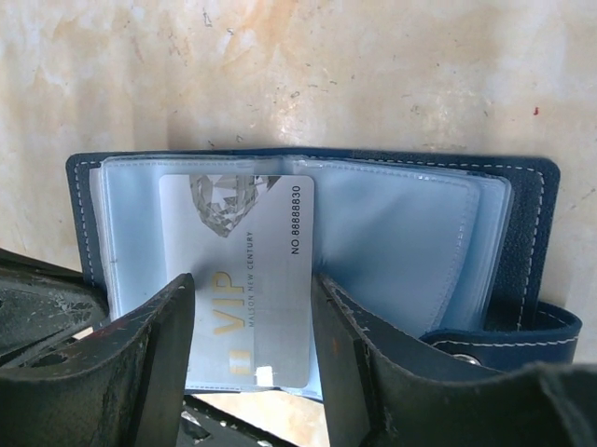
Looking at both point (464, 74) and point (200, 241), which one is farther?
point (200, 241)

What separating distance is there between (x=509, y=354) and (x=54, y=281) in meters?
0.15

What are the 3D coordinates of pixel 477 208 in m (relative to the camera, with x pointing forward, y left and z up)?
(0.118, -0.050, 0.004)

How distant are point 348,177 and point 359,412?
0.07m

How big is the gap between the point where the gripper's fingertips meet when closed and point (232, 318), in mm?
17

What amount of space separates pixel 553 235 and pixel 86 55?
0.661 feet

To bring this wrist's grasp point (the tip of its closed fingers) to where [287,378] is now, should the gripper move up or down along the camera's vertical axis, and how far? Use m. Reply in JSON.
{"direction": "down", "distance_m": 0.039}

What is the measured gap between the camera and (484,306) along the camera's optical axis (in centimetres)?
12.2

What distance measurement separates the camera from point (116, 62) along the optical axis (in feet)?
0.58

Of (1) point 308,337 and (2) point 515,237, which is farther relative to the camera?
(1) point 308,337

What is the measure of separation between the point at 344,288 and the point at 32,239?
8.28 inches

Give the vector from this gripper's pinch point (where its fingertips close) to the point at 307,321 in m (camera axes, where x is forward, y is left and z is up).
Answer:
(0.001, -0.020, -0.015)

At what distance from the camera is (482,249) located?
119 millimetres

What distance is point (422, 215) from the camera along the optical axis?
12.4 centimetres

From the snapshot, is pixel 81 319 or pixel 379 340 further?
pixel 81 319

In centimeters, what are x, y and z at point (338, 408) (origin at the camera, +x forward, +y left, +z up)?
(10.3, -1.0, -4.7)

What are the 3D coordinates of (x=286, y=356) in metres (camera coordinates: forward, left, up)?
(0.154, 0.005, -0.051)

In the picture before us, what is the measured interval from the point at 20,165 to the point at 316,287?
202 mm

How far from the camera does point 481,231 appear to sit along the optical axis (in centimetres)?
11.9

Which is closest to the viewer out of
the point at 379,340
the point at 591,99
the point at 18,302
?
the point at 379,340

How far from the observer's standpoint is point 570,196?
115 mm

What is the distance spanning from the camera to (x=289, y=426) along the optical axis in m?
0.18

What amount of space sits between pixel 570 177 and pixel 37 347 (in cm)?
18.7

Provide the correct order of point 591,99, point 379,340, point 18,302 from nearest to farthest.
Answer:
point 379,340
point 591,99
point 18,302

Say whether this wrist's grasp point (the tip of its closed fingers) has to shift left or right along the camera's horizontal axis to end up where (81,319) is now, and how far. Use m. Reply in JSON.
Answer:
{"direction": "left", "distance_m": 0.067}

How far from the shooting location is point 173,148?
0.17 metres

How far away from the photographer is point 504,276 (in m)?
0.12
